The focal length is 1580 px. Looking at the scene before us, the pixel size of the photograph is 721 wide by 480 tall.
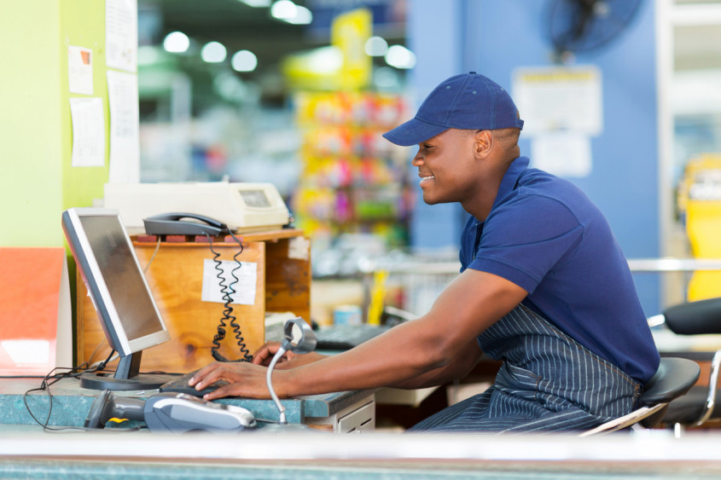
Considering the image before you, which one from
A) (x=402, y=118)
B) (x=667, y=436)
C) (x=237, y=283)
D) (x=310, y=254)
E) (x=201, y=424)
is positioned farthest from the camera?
(x=402, y=118)

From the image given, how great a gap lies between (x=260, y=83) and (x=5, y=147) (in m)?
24.8

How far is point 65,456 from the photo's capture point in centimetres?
233

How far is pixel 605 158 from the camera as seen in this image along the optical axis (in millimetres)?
11828

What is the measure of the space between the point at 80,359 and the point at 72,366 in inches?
2.9

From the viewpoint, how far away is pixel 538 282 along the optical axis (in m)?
3.61

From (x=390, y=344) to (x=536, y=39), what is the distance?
8.68 meters

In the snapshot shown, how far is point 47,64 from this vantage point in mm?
4863

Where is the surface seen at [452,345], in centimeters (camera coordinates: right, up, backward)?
(21, -24, -358)

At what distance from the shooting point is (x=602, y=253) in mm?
3865

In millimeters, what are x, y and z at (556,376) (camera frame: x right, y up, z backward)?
(486, -338, -3910)

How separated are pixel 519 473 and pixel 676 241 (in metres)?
9.94

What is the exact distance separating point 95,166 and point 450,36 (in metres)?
7.61

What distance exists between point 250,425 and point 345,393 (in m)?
0.65

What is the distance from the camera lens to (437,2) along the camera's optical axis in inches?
496

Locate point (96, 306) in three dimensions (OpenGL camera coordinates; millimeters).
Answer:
(-645, -163, -3865)

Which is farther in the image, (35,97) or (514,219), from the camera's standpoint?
(35,97)

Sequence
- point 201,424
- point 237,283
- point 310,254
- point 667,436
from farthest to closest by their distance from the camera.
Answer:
point 310,254 > point 237,283 > point 201,424 > point 667,436

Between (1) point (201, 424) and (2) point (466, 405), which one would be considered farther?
(2) point (466, 405)

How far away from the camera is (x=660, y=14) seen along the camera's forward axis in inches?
457

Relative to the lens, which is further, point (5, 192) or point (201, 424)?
point (5, 192)

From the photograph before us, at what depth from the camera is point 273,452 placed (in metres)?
2.08

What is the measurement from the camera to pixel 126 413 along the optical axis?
3586 mm
